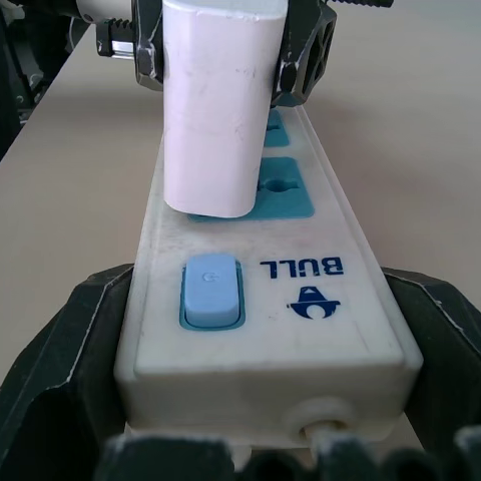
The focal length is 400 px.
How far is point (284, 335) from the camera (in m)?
0.072
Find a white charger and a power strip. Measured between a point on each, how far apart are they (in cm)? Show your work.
White charger: at (211, 110), depth ≈ 7.9 cm
Power strip: at (308, 301), depth ≈ 7.7 cm
Offset across the image ≈ 4.2 cm
Depth offset = 7.9 - 7.7 = 0.2 cm
Distance = sqrt(offset across the image^2 + depth offset^2) = sqrt(4.2^2 + 0.2^2) = 4.2 cm
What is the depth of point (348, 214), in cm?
9.9
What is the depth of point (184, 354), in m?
0.070
